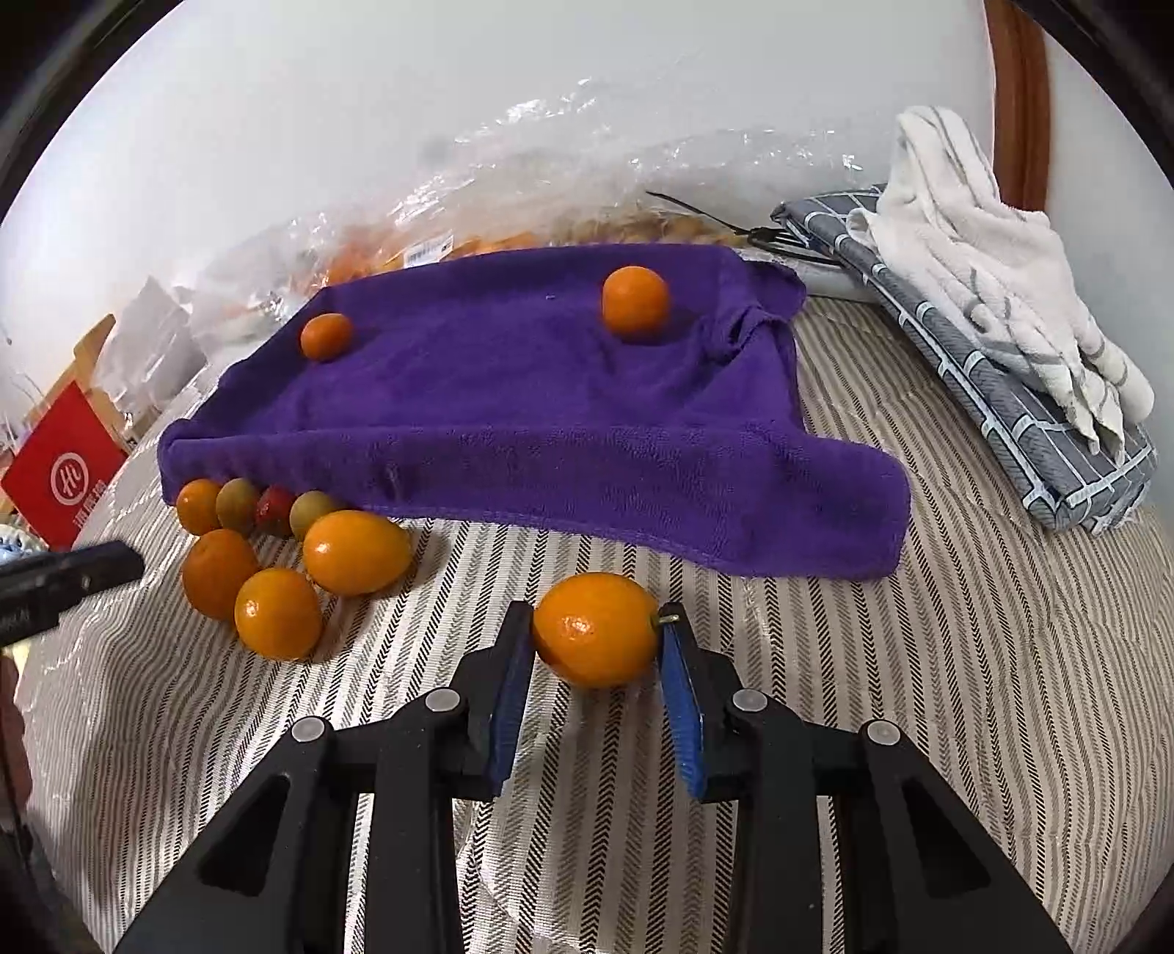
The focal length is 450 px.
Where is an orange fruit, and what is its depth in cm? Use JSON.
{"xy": [594, 630], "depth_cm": 10.1}
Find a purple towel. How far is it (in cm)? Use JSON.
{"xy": [558, 412], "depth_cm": 20.0}
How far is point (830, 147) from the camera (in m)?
0.20
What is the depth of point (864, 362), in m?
0.22
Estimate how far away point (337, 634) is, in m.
0.14
